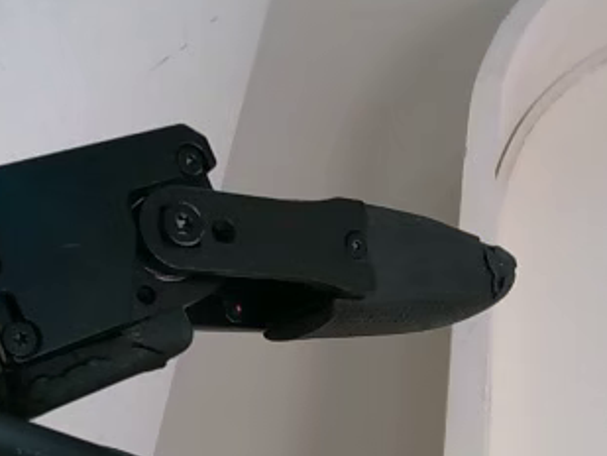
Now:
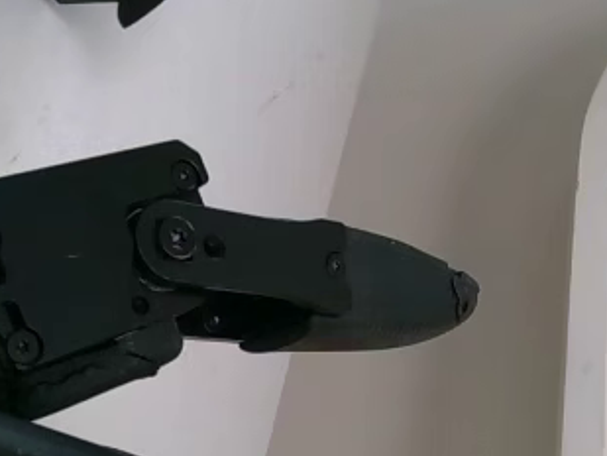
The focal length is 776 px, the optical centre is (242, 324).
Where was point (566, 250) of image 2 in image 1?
[455, 217]
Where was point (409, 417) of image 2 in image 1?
[306, 379]
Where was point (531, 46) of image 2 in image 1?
[425, 17]
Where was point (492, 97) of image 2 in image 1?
[387, 66]
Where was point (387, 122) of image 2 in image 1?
[287, 89]
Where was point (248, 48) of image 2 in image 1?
[136, 7]
